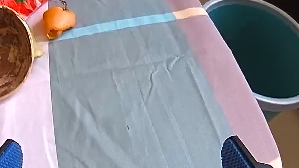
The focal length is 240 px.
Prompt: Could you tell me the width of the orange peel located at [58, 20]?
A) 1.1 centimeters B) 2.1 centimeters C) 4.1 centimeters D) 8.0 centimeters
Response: C)

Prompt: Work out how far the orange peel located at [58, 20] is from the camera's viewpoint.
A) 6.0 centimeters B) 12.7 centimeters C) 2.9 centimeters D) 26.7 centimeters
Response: D)

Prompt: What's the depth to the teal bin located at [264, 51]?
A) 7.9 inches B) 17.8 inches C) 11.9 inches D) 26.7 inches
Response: B)

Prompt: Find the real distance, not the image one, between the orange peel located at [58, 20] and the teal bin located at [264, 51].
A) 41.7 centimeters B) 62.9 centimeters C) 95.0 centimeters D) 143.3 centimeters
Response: A)

